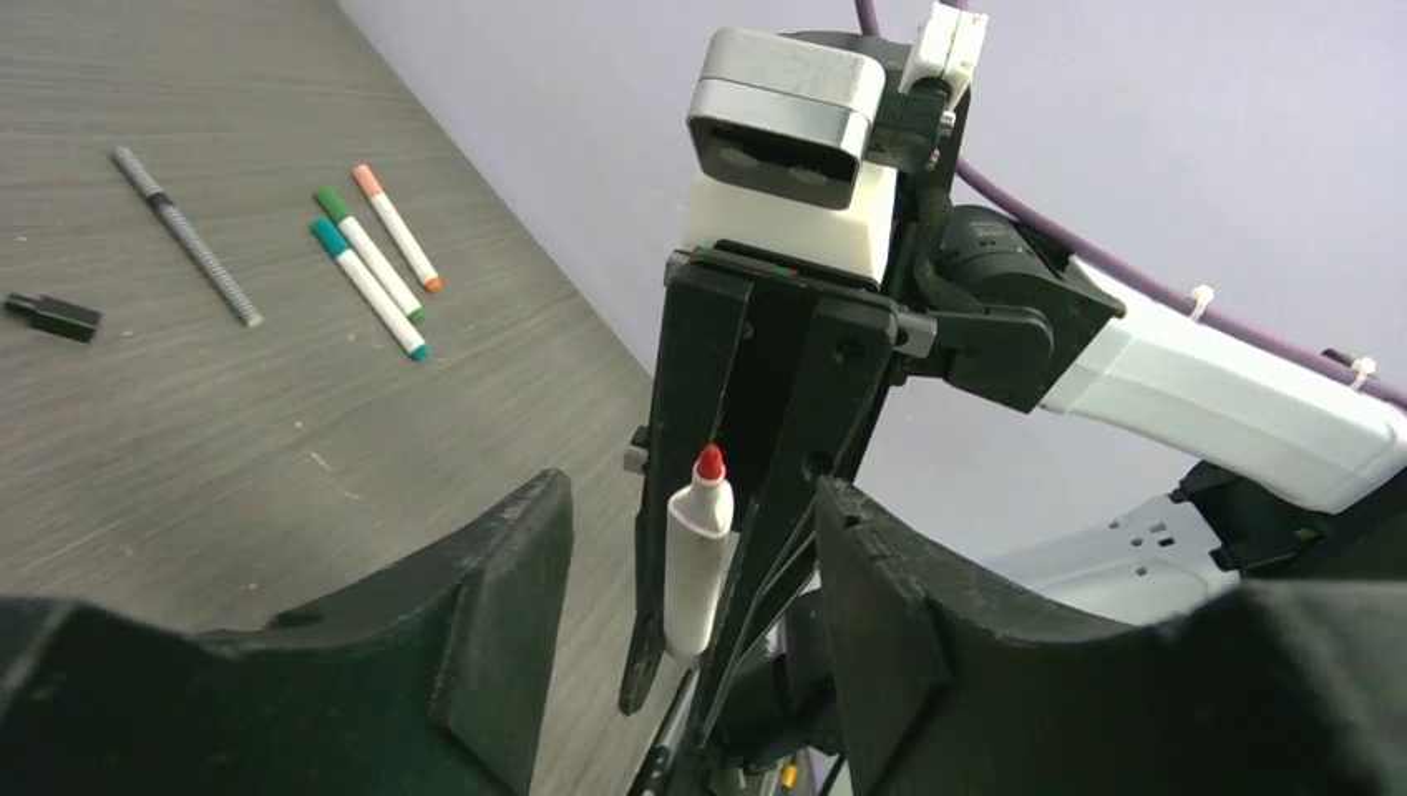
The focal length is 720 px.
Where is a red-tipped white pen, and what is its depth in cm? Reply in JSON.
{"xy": [701, 504], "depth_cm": 16.4}
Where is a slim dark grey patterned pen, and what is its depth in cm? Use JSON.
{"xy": [125, 158], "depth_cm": 41.5}
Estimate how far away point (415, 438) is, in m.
0.465
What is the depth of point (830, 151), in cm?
16.1
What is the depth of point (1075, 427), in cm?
67.0
